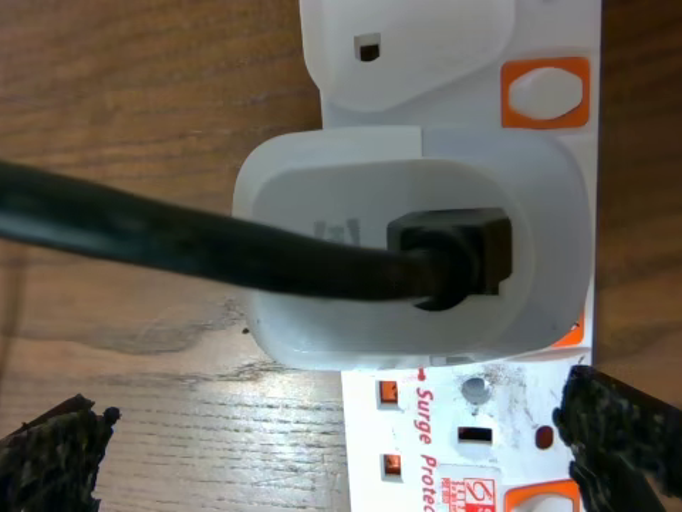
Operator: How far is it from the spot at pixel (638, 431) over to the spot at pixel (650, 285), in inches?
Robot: 3.0 in
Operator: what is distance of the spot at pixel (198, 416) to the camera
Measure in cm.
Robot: 16.9 cm
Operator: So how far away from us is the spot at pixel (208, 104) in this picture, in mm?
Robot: 146 mm
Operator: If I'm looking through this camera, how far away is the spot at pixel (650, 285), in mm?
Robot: 134 mm
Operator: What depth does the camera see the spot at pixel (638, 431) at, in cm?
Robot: 7.4 cm
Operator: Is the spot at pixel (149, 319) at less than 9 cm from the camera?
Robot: no
